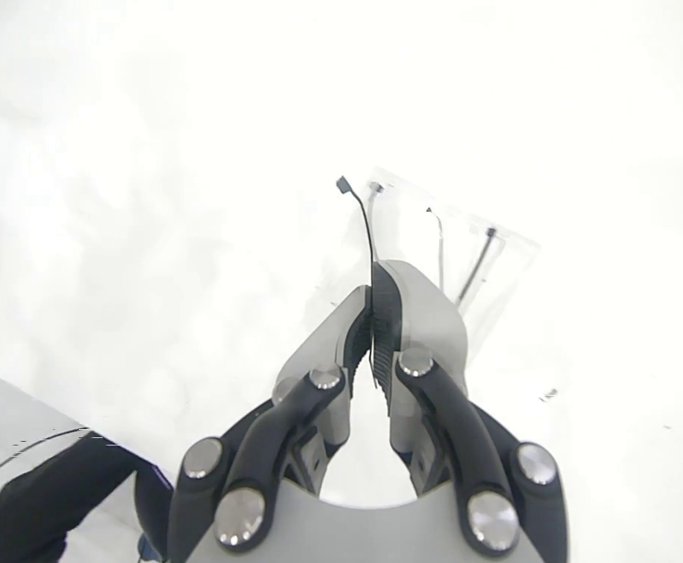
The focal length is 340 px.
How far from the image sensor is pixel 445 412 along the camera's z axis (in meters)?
0.073

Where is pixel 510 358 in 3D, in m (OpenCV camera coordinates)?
(0.113, 0.051, 0.209)

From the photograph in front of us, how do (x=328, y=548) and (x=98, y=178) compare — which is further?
(x=98, y=178)

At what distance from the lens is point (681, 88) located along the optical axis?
16.4 cm

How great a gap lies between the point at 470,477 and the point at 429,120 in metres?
0.188

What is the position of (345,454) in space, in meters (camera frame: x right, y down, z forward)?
(0.004, 0.128, 0.245)

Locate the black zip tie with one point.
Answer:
[364,220]

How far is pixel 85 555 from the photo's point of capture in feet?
4.116

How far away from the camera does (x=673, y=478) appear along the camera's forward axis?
8.05 inches

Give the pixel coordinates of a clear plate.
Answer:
(511, 248)

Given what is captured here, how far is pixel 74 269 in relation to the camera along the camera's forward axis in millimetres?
254

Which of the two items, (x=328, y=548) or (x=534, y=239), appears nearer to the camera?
(x=328, y=548)

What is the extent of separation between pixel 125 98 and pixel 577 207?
28.8 cm

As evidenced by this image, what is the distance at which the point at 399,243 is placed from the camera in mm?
208

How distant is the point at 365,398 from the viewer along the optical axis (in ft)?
0.766

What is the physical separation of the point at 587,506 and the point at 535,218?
0.680ft

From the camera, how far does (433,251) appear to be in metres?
0.205

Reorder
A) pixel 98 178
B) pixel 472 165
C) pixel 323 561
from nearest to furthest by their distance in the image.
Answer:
1. pixel 323 561
2. pixel 472 165
3. pixel 98 178

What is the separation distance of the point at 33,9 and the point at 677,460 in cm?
50.5
